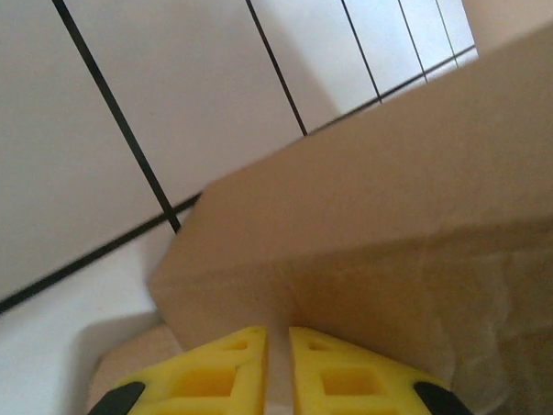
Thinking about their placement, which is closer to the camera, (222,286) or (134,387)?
(134,387)

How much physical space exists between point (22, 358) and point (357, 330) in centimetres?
10.1

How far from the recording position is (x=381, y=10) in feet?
0.997

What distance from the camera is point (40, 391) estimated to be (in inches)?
4.31

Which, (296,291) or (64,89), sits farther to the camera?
(64,89)

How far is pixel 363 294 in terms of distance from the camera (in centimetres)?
7.3

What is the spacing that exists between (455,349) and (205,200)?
0.110 m

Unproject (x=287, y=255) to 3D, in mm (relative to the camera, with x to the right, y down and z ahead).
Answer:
(3, 11, 84)

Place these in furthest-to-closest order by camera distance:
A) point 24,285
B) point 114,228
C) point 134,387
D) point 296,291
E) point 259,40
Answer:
point 259,40, point 114,228, point 24,285, point 296,291, point 134,387

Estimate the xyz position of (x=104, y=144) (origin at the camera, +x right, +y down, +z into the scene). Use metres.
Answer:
(-0.064, -0.023, 0.134)

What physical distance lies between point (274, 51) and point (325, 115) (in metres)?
0.050

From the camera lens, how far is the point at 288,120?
0.672ft

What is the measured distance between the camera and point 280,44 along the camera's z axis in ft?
0.690

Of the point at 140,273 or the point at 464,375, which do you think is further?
the point at 140,273

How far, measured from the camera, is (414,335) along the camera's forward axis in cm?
6.9

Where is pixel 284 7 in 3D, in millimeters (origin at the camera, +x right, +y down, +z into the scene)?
(5, -120, 218)

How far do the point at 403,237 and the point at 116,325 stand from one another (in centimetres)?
10.7

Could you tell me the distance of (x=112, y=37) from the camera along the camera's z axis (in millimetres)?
142

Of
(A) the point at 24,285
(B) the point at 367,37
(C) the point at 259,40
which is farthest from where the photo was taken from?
(B) the point at 367,37

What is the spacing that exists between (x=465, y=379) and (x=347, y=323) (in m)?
0.024

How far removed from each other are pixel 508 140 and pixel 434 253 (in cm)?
2.5

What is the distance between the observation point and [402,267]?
0.066 meters

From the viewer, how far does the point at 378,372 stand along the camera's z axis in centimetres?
6.8
